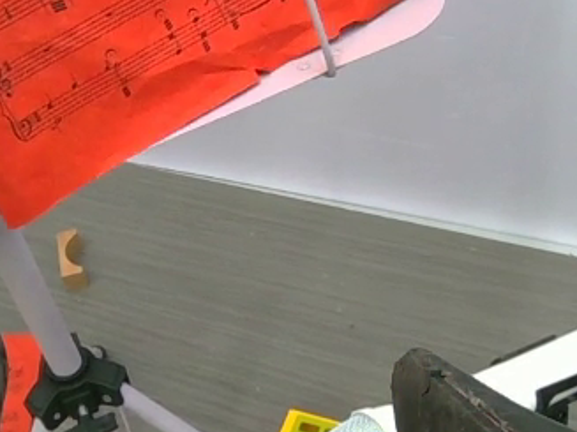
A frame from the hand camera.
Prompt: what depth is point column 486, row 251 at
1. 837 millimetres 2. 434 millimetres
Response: 1.

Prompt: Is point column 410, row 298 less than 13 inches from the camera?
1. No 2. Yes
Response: 1.

